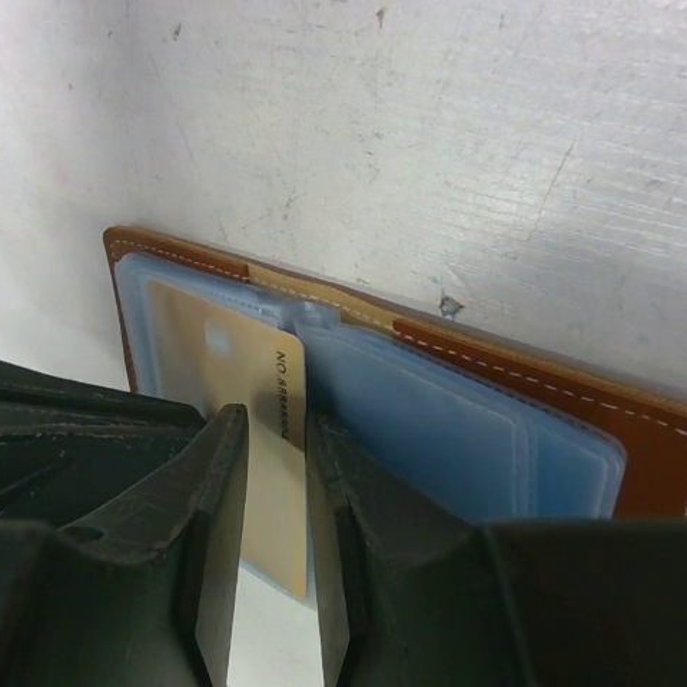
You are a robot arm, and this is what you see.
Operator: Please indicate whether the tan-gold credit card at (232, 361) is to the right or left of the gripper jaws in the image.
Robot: left
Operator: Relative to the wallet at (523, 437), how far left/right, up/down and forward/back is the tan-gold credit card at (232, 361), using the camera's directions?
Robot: 55 mm left, then 12 mm up, then 50 mm forward
